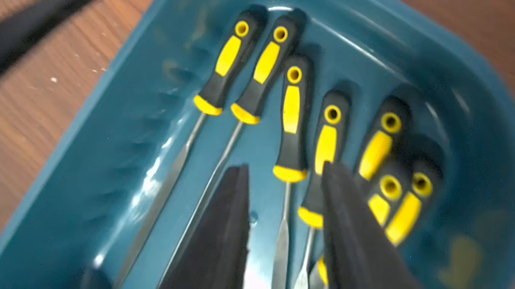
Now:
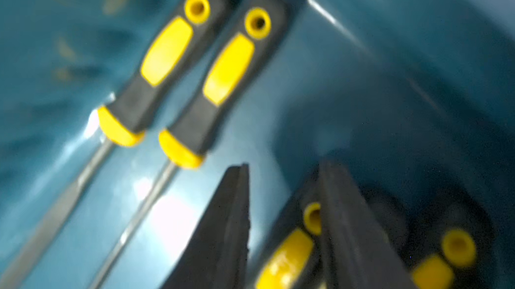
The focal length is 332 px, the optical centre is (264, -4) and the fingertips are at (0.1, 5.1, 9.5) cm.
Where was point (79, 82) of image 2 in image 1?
[182, 83]
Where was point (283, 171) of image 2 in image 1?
[306, 117]
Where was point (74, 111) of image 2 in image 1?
[181, 101]
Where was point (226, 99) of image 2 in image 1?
[268, 80]
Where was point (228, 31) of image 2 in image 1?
[264, 41]
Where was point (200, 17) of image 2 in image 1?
[244, 33]
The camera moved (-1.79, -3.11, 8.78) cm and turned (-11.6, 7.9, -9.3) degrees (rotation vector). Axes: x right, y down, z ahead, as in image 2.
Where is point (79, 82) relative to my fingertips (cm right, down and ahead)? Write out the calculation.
In image 1: (182, 83)
Lens distortion: small
Without the rotation = (182, 83) rotated by (11.6, -7.9, 9.3) degrees = (127, -2)
Shift in y = -2 - 82 = -84 px
Pixels from centre = -2 - (-4) = 2 px
Depth = (focal length * move down - pixels from centre * move ahead) / shift = (332 * (-3.11) - 2 * 8.78) / (-84) = (-1032.52 - 17.56) / (-84) = -1050.08 / (-84) = 12.5 cm
Right of the camera: about -7.0 cm
Down from the camera: about 3.0 cm
Offset = (right, down, depth) - fingertips = (-7.0, 3.0, 12.5) - (0.1, 5.1, 9.5) = (-7.1, -2.1, 3.0) cm
Between the fingers? no
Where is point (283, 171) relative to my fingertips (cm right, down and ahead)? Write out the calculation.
In image 1: (306, 117)
Lens distortion: small
Without the rotation = (306, 117) rotated by (11.6, -7.9, 9.3) degrees = (245, 46)
Shift in y = 46 - 171 = -125 px
Pixels from centre = 46 - (-4) = 50 px
Depth = (focal length * move down - pixels from centre * move ahead) / shift = (332 * (-3.11) - 50 * 8.78) / (-125) = (-1032.52 - 439) / (-125) = -1471.52 / (-125) = 11.8 cm
Right of the camera: about 0.7 cm
Down from the camera: about 5.8 cm
Offset = (right, down, depth) - fingertips = (0.7, 5.8, 11.8) - (0.1, 5.1, 9.5) = (0.6, 0.7, 2.3) cm
Between the fingers? no
